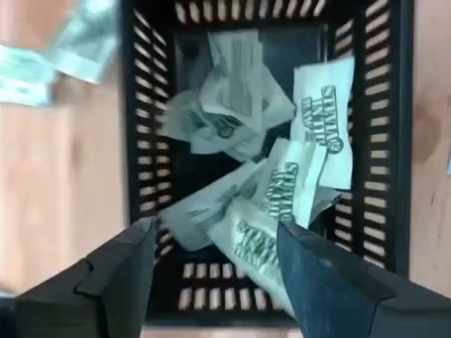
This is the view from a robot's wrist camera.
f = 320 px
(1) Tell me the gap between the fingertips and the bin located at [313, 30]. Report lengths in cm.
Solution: 12.9 cm
